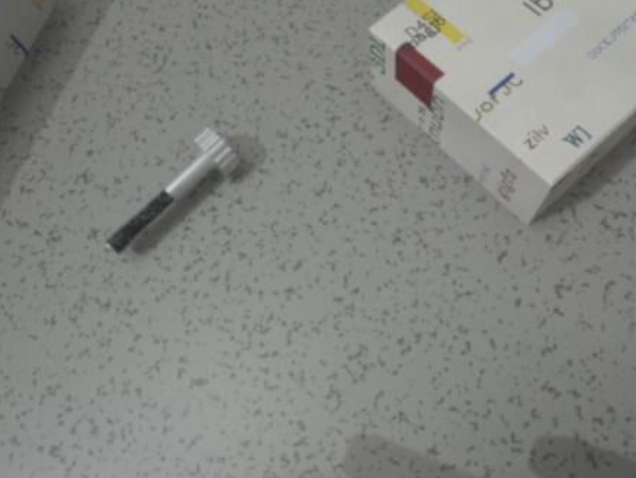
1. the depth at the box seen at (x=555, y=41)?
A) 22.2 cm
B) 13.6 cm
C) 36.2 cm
B
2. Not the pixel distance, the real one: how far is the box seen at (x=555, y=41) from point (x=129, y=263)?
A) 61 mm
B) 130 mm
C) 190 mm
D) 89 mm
B
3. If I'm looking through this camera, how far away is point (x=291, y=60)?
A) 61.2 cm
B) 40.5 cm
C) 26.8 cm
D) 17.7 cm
D
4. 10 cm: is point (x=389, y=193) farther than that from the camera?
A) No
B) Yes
B
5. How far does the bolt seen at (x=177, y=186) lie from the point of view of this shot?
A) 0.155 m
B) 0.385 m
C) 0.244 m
A
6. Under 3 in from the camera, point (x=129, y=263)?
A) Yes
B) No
B
